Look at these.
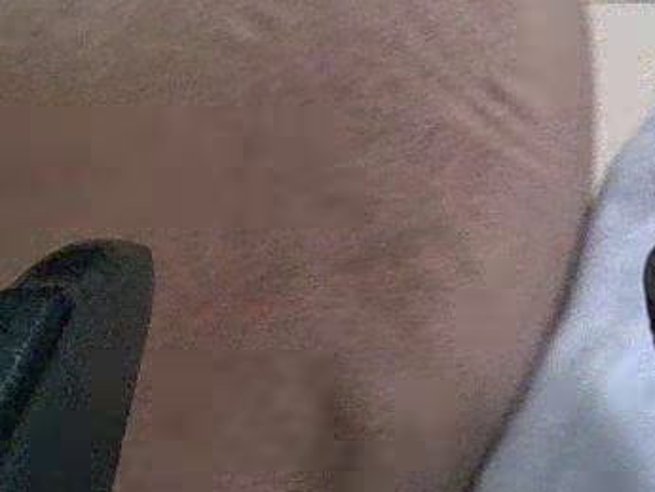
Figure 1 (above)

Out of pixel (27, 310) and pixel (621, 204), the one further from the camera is pixel (621, 204).
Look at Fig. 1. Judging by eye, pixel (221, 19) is 0.327 m from the camera.
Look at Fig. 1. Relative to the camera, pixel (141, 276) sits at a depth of 0.099 m.
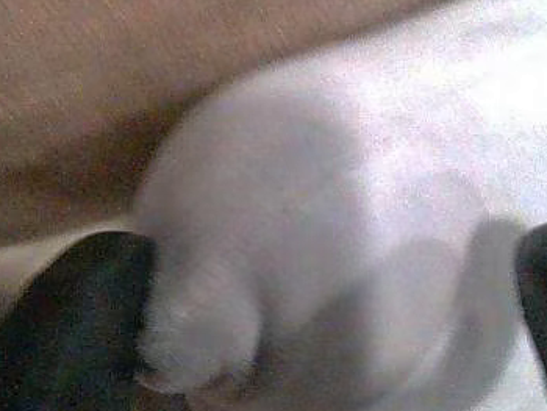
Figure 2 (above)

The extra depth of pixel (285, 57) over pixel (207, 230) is 0.032 m.
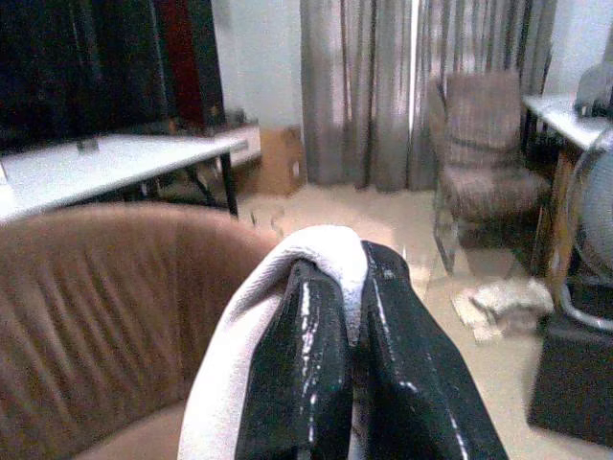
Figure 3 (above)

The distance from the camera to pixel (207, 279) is 0.684 m.
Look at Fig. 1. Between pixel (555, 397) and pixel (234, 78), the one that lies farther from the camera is pixel (234, 78).
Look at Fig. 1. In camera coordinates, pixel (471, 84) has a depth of 0.300 m.
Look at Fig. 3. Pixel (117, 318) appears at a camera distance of 0.654 m.
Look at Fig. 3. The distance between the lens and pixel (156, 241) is 0.699 m.
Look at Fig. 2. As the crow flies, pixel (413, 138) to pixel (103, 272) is 0.060 m.
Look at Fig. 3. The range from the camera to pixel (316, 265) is 0.083 m.
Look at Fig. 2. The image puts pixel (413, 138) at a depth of 0.114 m.
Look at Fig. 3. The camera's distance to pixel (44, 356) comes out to 0.596 m.
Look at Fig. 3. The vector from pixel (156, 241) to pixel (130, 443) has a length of 0.335 m.
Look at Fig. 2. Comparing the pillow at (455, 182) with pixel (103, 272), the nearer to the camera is pixel (103, 272).
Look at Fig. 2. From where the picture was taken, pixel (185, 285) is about 0.100 m away.
